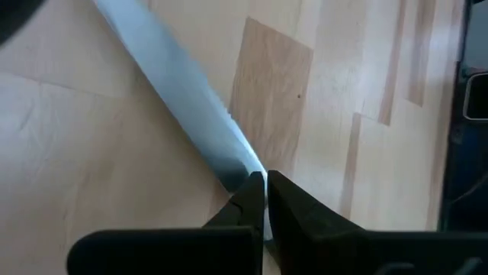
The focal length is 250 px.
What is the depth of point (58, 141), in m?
0.09
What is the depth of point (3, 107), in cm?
8.0
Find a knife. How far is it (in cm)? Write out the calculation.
Location: (175, 76)
Opposite edges: (164, 101), (203, 74)
Size in the image = sqrt((203 - 164)**2 + (101 - 74)**2) = 47 px
Real size ~ 2.0 cm
Depth = focal length * real size / size in the image = 250 * 2.0 / 47 = 10.6 cm
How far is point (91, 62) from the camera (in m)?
0.09
